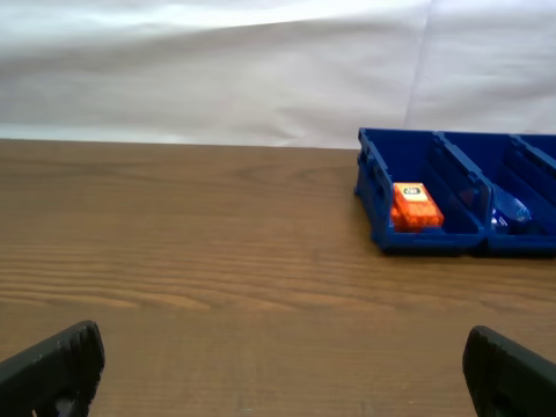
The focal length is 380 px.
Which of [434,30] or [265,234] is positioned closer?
[265,234]

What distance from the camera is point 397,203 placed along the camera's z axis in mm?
394

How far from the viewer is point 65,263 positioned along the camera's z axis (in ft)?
1.16

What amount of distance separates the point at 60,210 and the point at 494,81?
60.2cm

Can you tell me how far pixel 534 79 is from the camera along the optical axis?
1.768 feet

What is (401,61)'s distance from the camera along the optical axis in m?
0.52

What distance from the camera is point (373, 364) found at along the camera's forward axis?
0.28 meters

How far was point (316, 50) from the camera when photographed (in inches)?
20.32

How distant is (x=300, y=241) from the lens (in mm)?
398

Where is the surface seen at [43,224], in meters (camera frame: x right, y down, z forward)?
(-0.257, 0.017, 0.406)

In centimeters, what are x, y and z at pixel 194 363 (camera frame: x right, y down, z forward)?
(-6.1, 11.2, 27.0)

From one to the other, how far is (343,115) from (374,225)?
228 mm

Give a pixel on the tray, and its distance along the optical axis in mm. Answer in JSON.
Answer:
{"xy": [423, 239], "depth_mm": 363}

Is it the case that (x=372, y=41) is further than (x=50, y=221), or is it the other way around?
(x=372, y=41)

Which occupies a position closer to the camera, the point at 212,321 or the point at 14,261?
the point at 212,321

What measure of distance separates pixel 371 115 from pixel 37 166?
48.6cm

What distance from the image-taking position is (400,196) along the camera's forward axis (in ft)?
1.30

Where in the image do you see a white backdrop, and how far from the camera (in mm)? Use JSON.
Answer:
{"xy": [262, 70], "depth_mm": 531}

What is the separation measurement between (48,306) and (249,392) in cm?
18.6

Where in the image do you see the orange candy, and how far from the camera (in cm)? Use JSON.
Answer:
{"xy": [417, 206], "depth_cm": 38.5}
